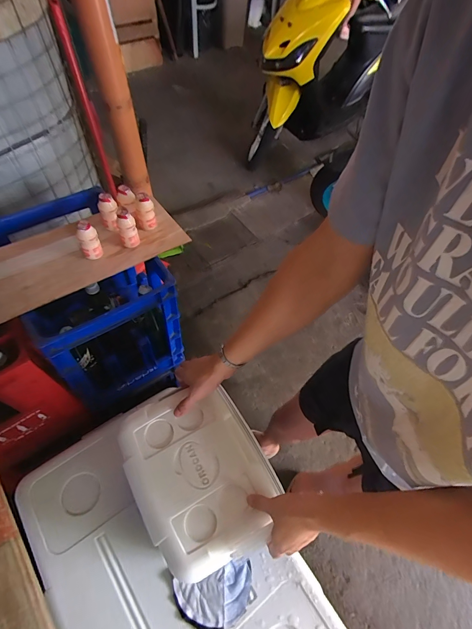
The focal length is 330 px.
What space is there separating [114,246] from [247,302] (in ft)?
2.925

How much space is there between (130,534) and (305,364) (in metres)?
0.901

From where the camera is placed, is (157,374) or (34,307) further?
(157,374)

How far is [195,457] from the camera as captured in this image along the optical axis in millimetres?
559

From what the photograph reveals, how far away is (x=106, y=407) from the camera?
945 millimetres

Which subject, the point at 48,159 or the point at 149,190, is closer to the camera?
the point at 48,159

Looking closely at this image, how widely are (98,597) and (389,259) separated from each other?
887 mm

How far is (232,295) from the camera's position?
157.2 cm

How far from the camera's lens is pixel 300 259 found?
41.1 centimetres

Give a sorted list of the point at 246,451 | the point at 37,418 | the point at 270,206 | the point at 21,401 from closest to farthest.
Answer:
1. the point at 246,451
2. the point at 21,401
3. the point at 37,418
4. the point at 270,206

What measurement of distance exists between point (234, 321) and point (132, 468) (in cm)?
102.1

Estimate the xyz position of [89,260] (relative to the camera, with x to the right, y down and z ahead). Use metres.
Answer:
(-0.319, -0.118, 0.723)

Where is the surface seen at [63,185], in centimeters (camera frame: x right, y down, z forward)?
(-52.9, -39.3, 102.0)

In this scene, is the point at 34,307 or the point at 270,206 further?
the point at 270,206

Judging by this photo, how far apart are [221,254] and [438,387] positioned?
4.951ft

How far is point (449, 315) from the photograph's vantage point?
275 mm

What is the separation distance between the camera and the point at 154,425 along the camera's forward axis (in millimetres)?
586

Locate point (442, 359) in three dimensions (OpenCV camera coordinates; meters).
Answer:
(0.186, 0.041, 0.297)

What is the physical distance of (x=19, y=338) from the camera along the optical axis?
0.730m

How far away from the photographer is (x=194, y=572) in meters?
0.482

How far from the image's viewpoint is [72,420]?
35.44 inches

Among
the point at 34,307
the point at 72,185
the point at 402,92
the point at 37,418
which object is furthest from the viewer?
the point at 72,185

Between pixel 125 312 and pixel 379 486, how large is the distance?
0.553 m
